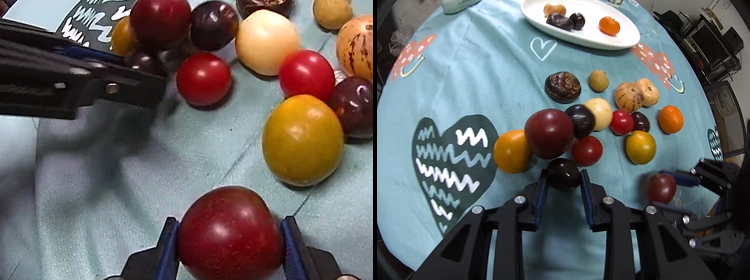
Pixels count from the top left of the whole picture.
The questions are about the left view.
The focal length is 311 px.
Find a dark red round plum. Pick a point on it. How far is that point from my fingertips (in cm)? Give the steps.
Where the fingertips would meet: pixel (235, 232), depth: about 12.9 cm
Dark red round plum: pixel (231, 235), depth: about 9.9 cm
Forward = object depth - fingertip depth = 9.9 - 12.9 = -3.0 cm
Right of the fingertips: about -0.1 cm
Down from the fingertips: about -0.8 cm
Total distance = sqrt(forward^2 + right^2 + down^2) = sqrt((-3.0)^2 + (-0.1)^2 + (-0.8)^2) = 3.1 cm
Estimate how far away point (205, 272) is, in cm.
10.1
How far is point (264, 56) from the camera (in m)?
0.168
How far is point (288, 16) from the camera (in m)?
0.202
